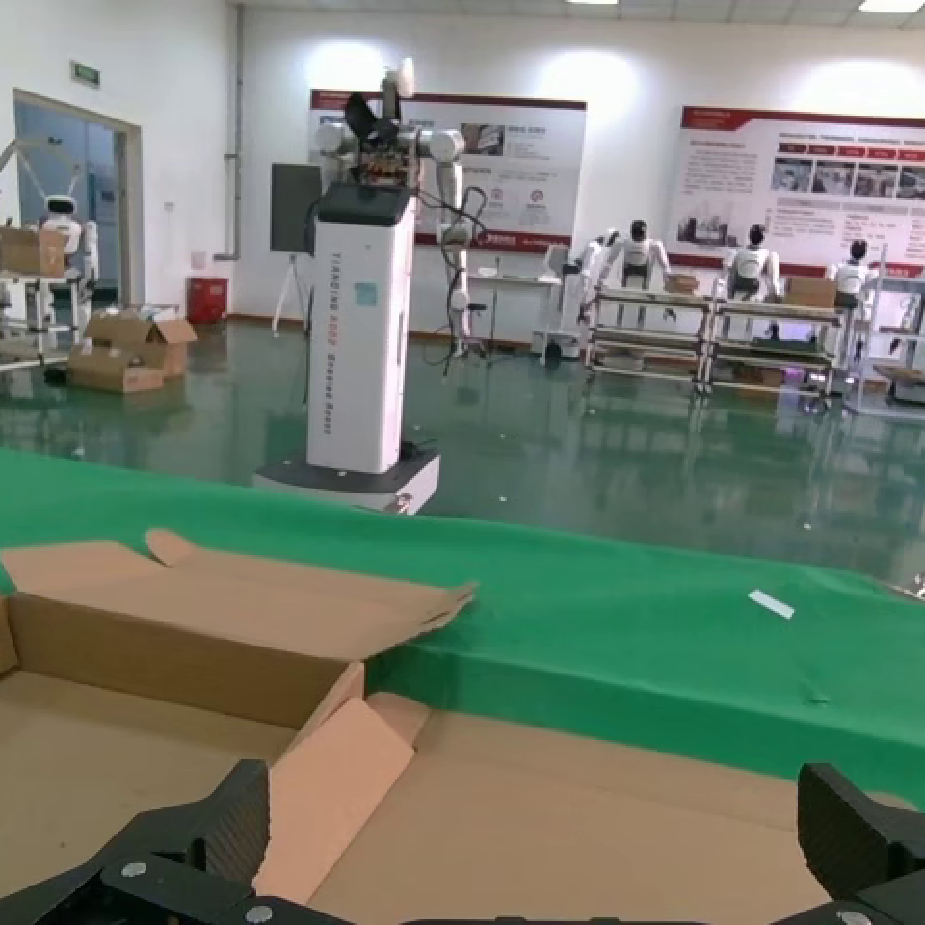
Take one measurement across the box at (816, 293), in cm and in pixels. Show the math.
True size: about 34.4 cm
Edge pixels: (787, 290), (835, 295)
Apparent size = sqrt((835 - 787)^2 + (295 - 290)^2) = 48 px
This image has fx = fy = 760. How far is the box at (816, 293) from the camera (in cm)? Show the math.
Distance from the camera = focal length * true size / apparent size = 760 * 34.4 / 48 = 544.7 cm
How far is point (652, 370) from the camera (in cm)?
619.7
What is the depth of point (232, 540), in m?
0.747
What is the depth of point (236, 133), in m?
6.843
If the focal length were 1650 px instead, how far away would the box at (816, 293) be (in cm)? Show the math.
Distance from the camera = focal length * true size / apparent size = 1650 * 34.4 / 48 = 1182.5 cm
